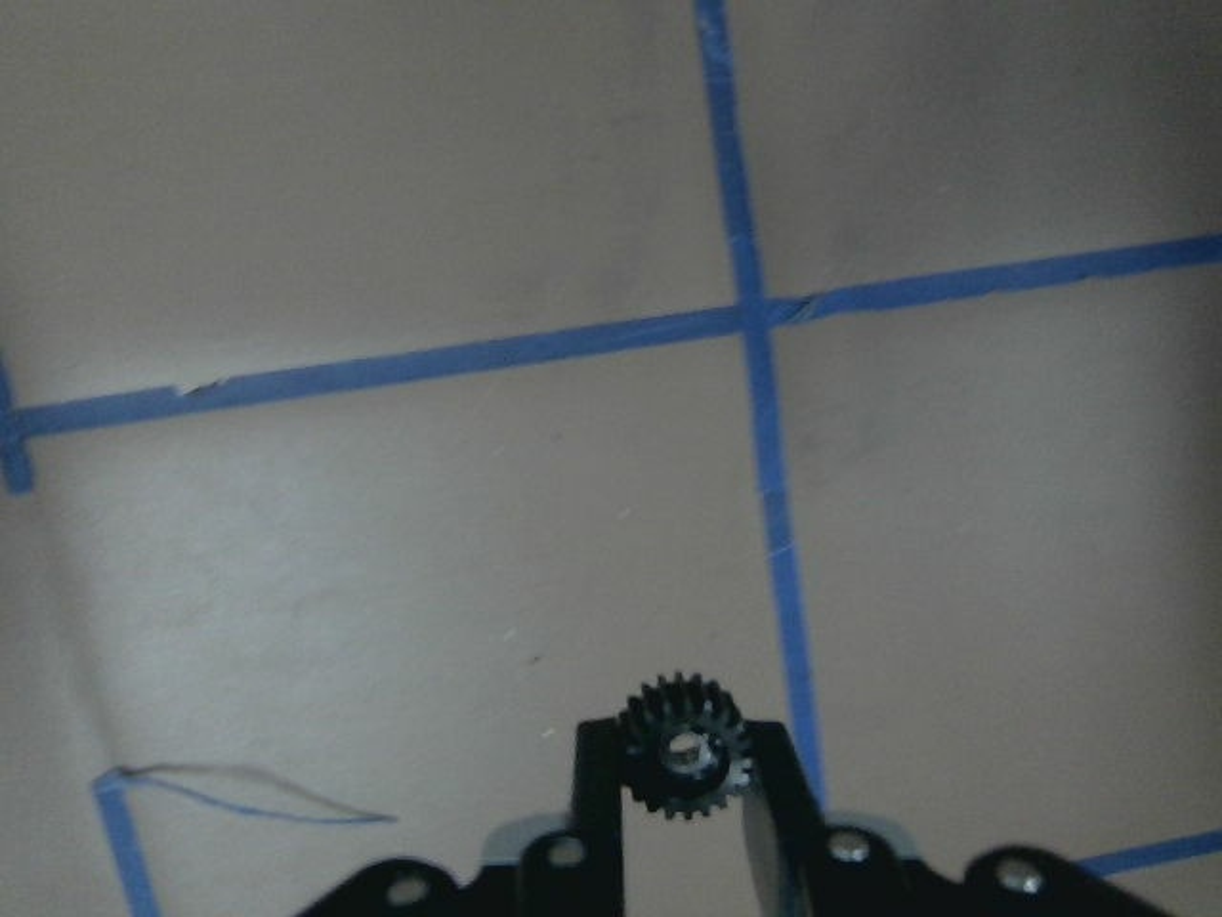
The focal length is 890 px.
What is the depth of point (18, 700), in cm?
29.8
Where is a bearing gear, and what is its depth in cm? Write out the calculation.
Position in the image: (684, 730)
Endpoints: (678, 673), (692, 815)
Size in the image = sqrt((692 - 678)^2 + (815 - 673)^2) = 143 px
Physical size ≈ 2.3 cm
Distance from the camera = focal length * physical size / size in the image = 890 * 2.3 / 143 = 14.3 cm
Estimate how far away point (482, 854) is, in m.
0.322
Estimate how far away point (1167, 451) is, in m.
0.329
